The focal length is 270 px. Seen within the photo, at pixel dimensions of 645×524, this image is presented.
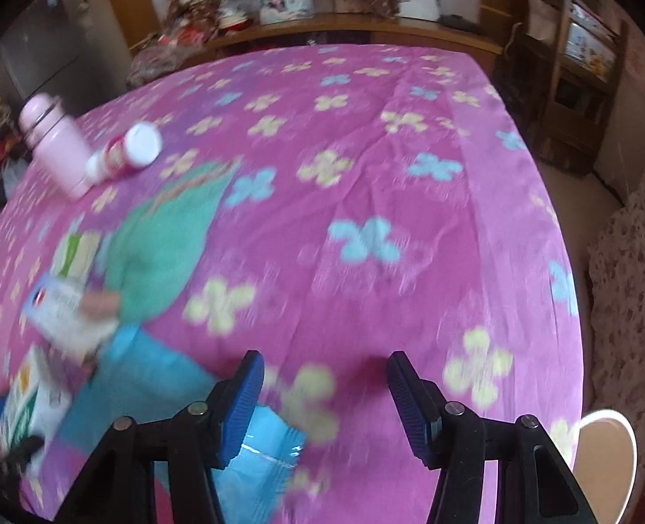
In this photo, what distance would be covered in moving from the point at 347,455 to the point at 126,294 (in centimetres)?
14.1

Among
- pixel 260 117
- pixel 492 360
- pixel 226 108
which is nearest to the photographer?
pixel 492 360

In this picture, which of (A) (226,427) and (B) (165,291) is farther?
(B) (165,291)

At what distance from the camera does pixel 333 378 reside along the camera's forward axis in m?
0.120

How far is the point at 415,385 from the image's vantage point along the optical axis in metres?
0.085

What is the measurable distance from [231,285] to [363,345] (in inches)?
3.23

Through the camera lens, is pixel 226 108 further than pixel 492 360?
Yes

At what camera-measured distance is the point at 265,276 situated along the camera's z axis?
15.2 cm

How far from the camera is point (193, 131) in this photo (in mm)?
261

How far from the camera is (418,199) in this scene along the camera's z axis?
171 millimetres

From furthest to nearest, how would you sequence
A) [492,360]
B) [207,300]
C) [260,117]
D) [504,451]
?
[260,117]
[207,300]
[492,360]
[504,451]

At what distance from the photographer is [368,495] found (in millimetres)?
88

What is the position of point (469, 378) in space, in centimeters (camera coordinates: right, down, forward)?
(7.4, 5.7, 11.1)

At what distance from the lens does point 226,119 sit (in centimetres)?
26.4

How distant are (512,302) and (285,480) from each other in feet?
0.504

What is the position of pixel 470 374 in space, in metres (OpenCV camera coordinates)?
(0.074, 0.055, 0.112)

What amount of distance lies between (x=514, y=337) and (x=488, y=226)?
0.075 metres

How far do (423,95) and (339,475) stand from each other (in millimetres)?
351

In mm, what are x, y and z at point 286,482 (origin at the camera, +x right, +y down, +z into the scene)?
(-17, 100, 93)

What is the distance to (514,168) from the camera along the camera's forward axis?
18.6cm

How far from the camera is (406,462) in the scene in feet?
0.312

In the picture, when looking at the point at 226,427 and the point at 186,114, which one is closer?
the point at 226,427
